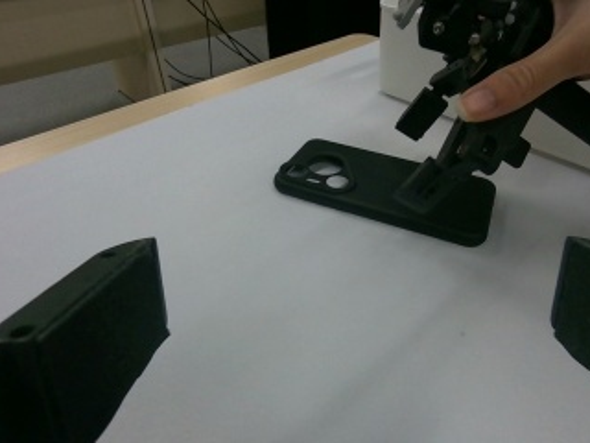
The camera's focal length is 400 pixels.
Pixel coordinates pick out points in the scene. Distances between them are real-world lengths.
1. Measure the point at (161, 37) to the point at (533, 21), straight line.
1682 mm
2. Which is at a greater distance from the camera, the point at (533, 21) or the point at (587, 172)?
the point at (587, 172)
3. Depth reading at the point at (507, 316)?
227 mm
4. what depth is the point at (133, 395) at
202 mm
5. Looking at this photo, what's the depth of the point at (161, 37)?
1617 mm
